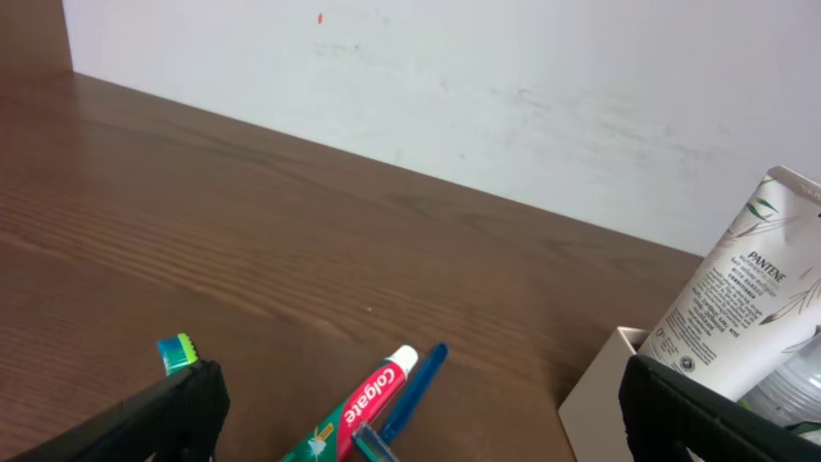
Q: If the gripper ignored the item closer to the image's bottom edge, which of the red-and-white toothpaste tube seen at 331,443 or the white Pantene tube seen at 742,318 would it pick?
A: the white Pantene tube
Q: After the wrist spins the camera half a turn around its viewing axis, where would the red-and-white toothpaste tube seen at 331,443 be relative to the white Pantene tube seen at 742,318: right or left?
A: right
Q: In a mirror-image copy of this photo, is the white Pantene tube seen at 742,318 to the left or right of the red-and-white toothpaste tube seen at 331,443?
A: left
